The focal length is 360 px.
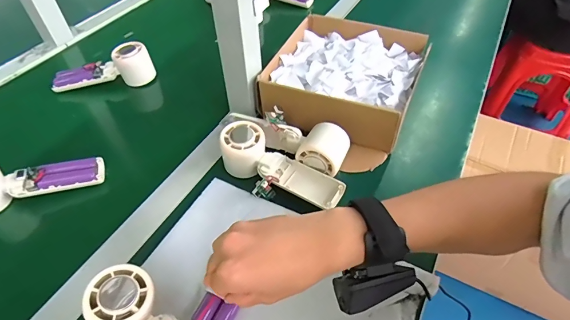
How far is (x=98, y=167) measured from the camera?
0.477 metres

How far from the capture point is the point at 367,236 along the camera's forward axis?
28.2cm

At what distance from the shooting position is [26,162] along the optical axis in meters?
0.798

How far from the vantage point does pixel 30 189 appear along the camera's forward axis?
0.441 meters

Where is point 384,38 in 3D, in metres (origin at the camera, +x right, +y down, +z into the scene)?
(0.163, -0.199, 0.583)

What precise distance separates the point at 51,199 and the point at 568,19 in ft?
4.622

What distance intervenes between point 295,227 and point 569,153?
1.134 m

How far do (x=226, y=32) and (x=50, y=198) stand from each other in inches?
12.29

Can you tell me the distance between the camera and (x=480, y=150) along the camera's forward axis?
45.45 inches

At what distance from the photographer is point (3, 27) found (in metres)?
1.191

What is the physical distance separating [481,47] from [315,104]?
899 mm

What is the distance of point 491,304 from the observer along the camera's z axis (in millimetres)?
1036

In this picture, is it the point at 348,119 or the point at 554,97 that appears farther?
the point at 554,97

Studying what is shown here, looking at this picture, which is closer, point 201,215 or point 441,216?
point 441,216

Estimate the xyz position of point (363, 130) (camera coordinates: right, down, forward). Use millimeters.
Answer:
(105, -40, 478)

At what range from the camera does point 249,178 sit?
1.533ft

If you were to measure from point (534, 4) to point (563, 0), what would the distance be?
0.075 meters

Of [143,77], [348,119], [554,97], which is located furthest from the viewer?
[554,97]

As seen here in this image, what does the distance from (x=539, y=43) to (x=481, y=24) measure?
0.975ft

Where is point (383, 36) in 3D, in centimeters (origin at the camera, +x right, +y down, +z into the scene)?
(16.0, -20.2, 58.3)

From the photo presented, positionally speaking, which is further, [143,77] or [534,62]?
[534,62]

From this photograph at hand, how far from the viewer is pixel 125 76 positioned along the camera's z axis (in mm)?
607

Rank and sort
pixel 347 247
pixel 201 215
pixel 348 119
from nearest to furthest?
pixel 347 247
pixel 201 215
pixel 348 119
